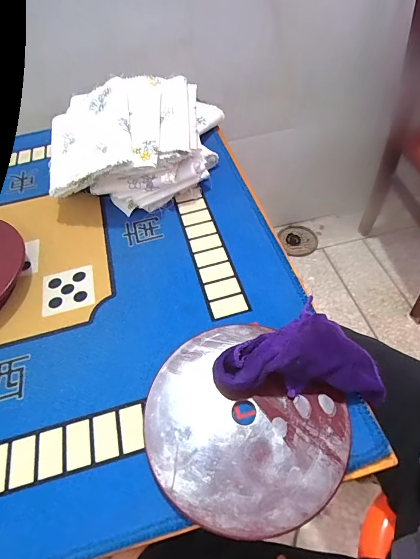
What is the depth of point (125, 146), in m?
0.43
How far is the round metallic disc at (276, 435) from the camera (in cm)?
31.6
